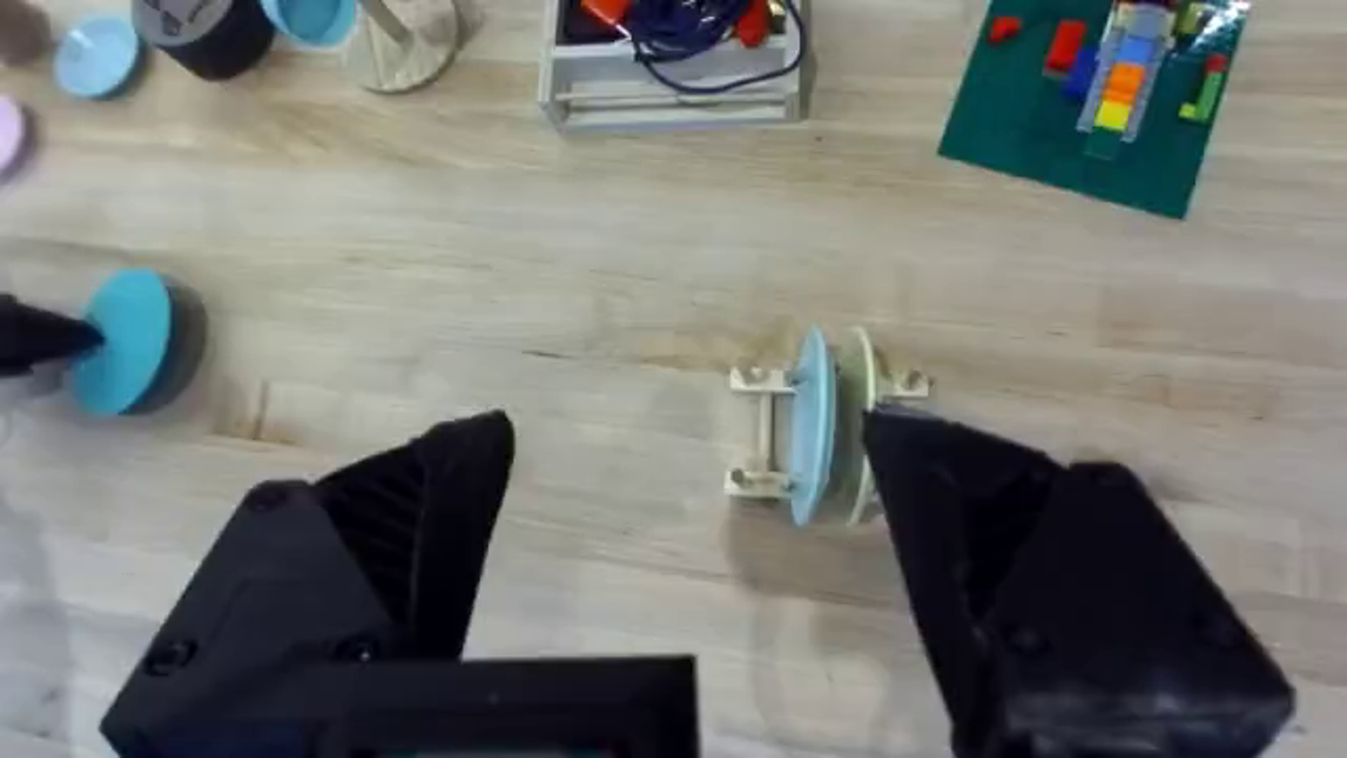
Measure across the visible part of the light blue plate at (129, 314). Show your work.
True span ≈ 11.1 cm
Opposite edges: (110, 413), (139, 270)
Apparent span = √((139 - 110)² + (413 - 270)²) = 146 px
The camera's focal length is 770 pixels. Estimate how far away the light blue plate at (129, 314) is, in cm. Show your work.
Distance from the camera = focal length × true span / apparent span = 770 × 11.1 / 146 = 58.5 cm
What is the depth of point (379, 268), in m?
0.58
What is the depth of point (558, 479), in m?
0.53
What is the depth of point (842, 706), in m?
0.47
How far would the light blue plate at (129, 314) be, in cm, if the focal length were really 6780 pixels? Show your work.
Distance from the camera = focal length × true span / apparent span = 6780 × 11.1 / 146 = 515.5 cm
